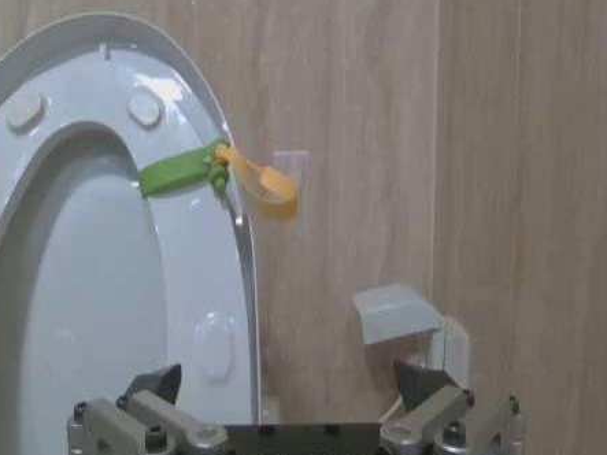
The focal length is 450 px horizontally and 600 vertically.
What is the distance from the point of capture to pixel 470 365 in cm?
57.2

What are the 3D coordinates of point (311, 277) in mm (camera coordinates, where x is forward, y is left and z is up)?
(717, -12, -61)

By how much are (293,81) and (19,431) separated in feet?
1.724

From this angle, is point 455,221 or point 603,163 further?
point 455,221

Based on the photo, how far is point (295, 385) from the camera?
0.704 m

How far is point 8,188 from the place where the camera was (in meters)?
0.442

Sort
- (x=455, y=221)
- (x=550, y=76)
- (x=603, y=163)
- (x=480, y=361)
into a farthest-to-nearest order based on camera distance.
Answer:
1. (x=455, y=221)
2. (x=480, y=361)
3. (x=550, y=76)
4. (x=603, y=163)

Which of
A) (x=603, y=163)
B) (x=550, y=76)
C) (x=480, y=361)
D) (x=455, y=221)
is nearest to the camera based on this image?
(x=603, y=163)

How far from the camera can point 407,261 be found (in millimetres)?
717

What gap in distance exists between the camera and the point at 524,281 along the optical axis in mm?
477

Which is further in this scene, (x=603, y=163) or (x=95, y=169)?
(x=95, y=169)

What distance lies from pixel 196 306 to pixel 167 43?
23.7cm

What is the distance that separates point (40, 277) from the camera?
0.466 meters

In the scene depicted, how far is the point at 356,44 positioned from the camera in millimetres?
727

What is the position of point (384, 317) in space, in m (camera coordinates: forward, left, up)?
(0.586, -0.105, -0.088)

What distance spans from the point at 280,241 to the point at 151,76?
1.003 ft

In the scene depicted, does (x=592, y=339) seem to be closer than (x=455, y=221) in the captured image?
Yes

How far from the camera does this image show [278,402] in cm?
70.2

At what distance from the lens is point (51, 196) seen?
470mm

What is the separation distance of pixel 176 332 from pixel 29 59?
1.018 feet

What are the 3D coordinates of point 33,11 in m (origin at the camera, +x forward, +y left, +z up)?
(0.705, 0.447, 0.268)

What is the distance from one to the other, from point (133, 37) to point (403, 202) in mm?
438

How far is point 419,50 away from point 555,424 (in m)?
0.467
